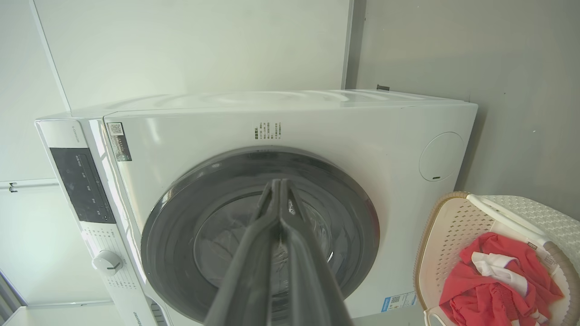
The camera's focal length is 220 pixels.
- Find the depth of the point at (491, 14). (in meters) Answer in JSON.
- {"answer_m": 0.403}
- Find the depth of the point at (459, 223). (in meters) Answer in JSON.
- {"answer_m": 0.410}
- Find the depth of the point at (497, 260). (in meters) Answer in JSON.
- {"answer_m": 0.386}
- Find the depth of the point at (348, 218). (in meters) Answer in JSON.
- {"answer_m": 0.454}
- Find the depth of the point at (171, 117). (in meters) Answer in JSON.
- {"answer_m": 0.365}
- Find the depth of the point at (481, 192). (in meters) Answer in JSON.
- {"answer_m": 0.460}
